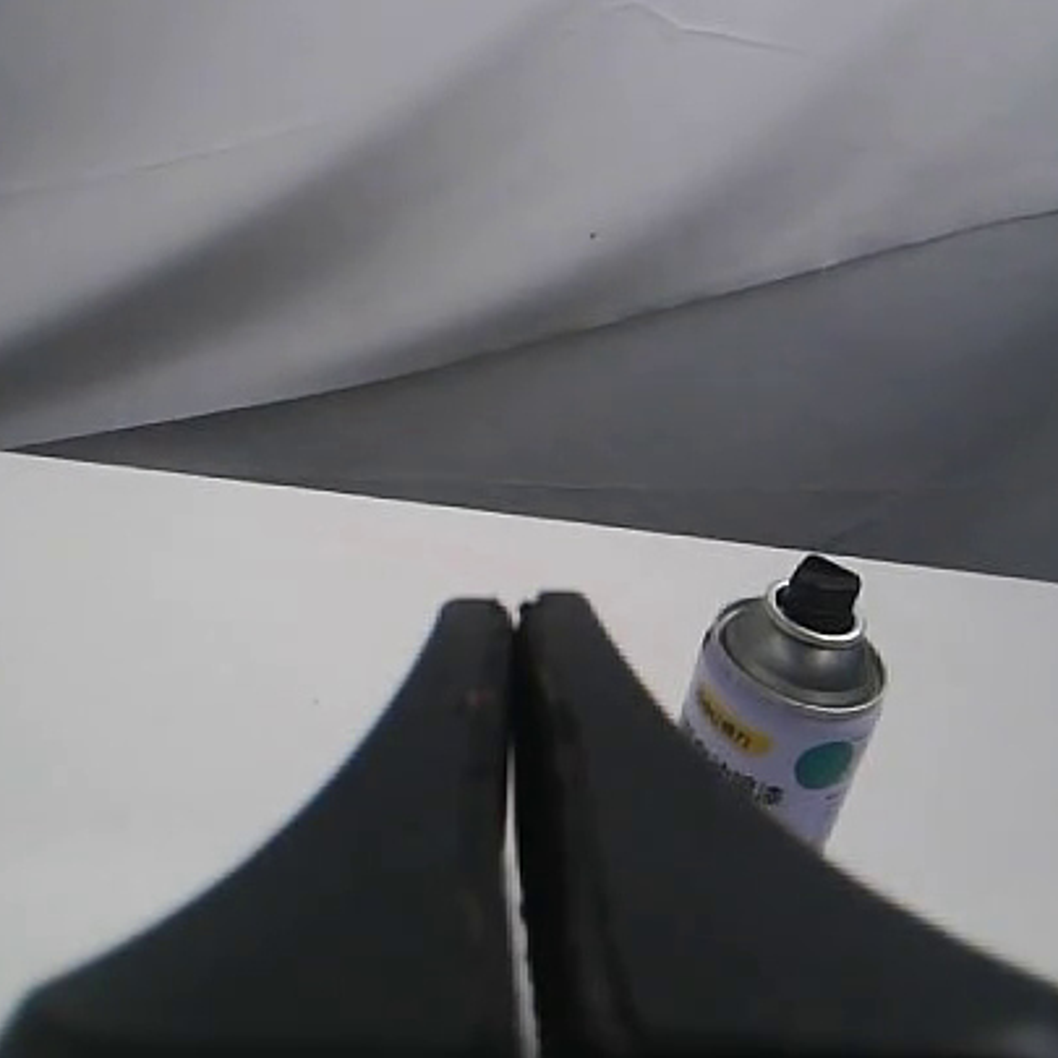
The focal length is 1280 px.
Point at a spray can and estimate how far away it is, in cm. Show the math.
Location: (787, 677)
Opposite edges: (701, 653), (874, 726)
Span in the image = √((874 − 701)² + (726 − 653)²) = 188 px
True span ≈ 5.7 cm
Depth = focal length × true span / span in the image = 1280 × 5.7 / 188 = 38.8 cm
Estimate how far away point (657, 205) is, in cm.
89.1
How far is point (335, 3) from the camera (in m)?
0.797
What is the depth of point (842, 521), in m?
1.063
